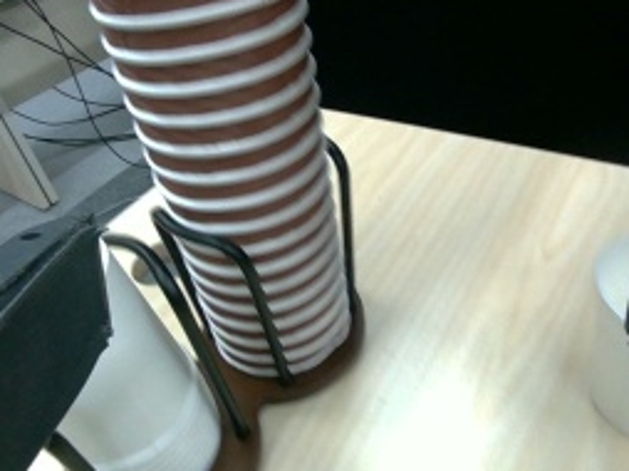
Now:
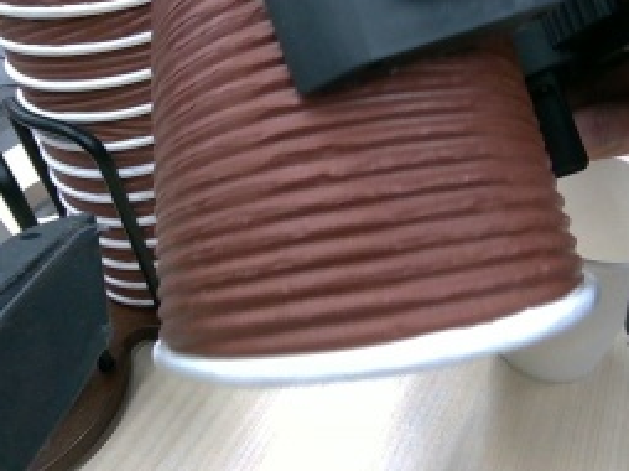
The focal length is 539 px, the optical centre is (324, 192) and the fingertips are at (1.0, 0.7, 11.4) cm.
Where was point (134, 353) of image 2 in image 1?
[261, 418]
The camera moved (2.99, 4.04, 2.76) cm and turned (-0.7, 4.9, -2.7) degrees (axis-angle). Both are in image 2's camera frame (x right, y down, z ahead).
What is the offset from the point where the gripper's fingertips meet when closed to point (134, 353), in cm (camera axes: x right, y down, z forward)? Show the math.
In image 1: (261, 418)
Lens distortion: small
Without the rotation = (261, 418) rotated by (0.7, -4.9, 2.7) degrees = (204, 409)
Parallax in x = 204 − 134 = 70 px
Pixels from centre = 204 − 324 = -120 px
Depth = (focal length × move right − pixels from centre × move ahead) ÷ parallax = (539 × 2.99 − (-120) × 2.76) ÷ 70 = (1611.61 − (-331.2)) ÷ 70 = 1942.81 ÷ 70 = 27.8 cm
Right of the camera = (x − centre x) × depth ÷ focal length = (134 − 324) × 27.8 ÷ 539 = -9.8 cm
Down from the camera = (y − centre y) × depth ÷ focal length = (353 − 192) × 27.8 ÷ 539 = 8.3 cm
From the fingertips = (right, down, depth) − fingertips = (-9.8, 8.3, 27.8) − (1.0, 0.7, 11.4) = (-10.8, 7.6, 16.4) cm
Between the fingers? no
